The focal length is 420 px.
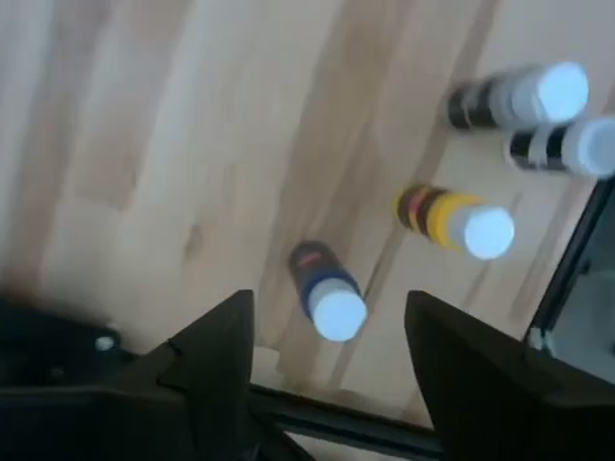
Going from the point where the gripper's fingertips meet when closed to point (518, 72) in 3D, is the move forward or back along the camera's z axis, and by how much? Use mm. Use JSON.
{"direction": "forward", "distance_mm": 111}

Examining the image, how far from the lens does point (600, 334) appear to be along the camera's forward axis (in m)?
1.316

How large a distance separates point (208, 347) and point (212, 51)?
9.42 inches

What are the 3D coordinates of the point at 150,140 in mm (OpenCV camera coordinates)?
(-102, -59, 268)

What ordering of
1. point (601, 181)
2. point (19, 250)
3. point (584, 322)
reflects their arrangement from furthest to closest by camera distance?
point (584, 322) > point (601, 181) > point (19, 250)

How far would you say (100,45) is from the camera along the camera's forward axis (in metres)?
0.253

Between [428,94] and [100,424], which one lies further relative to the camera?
[428,94]

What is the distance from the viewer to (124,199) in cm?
27.2

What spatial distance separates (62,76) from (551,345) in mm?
404

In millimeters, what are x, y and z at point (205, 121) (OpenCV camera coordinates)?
(-67, -72, 271)

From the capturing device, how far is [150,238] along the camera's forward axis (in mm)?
280

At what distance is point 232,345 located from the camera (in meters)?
0.075

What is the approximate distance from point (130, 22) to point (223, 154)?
9.7 cm

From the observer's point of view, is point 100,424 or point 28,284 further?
point 28,284

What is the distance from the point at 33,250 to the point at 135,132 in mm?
103

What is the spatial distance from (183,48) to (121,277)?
15.7 cm

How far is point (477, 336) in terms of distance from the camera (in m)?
0.080

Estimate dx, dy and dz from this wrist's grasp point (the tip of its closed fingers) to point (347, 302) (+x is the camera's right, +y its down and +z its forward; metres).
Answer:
(0.011, 0.015, 0.094)

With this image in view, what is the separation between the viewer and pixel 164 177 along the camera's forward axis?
0.274 m

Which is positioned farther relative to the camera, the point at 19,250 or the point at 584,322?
the point at 584,322

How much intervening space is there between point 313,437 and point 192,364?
0.930 ft

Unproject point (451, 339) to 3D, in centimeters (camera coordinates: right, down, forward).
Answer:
(2.9, 2.2, 8.2)

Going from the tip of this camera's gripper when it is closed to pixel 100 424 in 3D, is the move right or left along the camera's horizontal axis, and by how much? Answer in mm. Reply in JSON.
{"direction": "left", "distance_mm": 26}

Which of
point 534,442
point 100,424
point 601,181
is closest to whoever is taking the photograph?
point 100,424

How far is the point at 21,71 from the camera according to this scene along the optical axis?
0.249 metres

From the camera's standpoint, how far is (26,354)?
0.840 feet

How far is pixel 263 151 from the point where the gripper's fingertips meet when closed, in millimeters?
190
